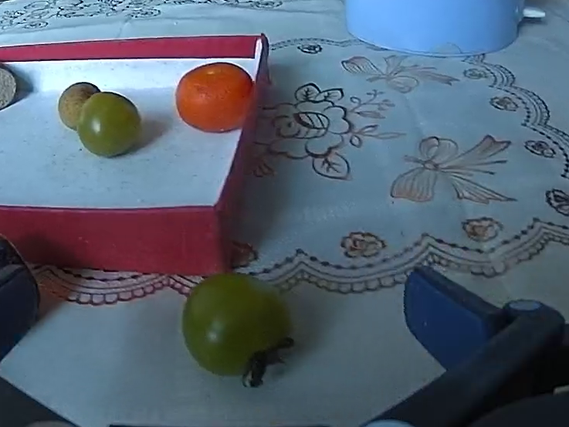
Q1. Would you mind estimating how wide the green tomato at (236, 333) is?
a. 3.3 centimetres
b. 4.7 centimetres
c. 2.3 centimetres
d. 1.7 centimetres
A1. a

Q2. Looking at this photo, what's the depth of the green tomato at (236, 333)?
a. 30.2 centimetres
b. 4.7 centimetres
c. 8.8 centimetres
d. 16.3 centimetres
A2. d

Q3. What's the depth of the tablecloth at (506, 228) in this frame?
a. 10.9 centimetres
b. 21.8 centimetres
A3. b

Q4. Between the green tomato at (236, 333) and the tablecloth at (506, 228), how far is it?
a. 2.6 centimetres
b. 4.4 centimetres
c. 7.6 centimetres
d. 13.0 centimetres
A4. d

